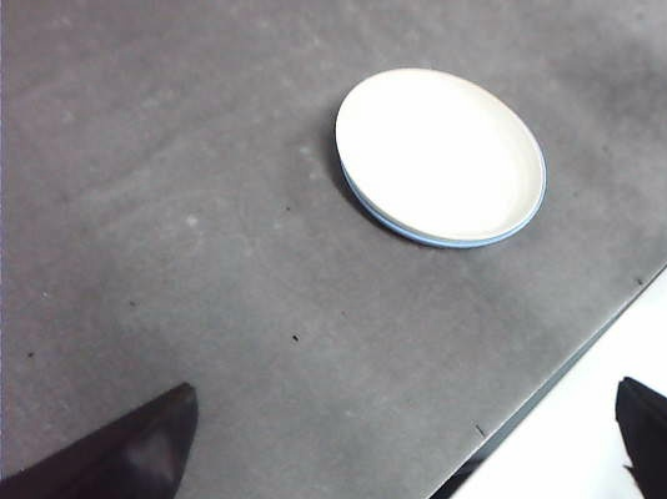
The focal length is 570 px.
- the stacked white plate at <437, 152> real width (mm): 198
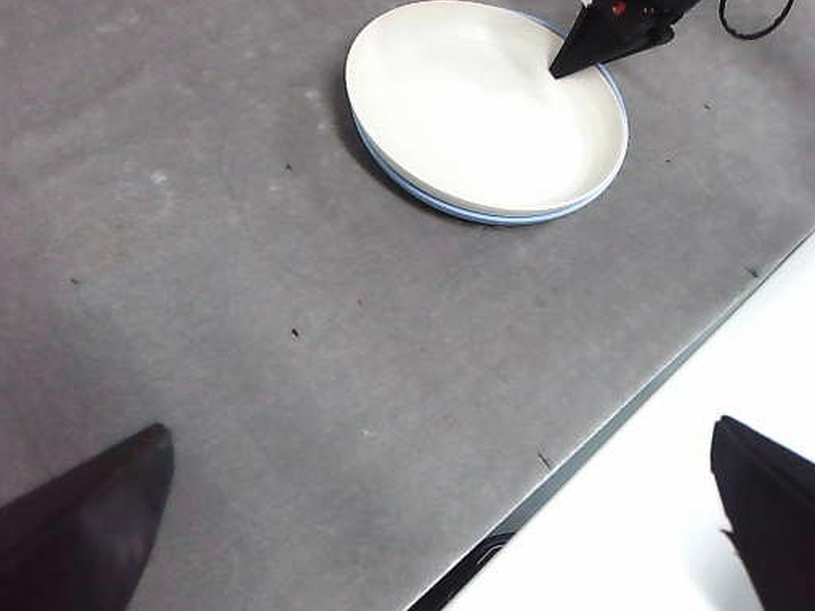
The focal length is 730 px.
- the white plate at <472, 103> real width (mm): 202
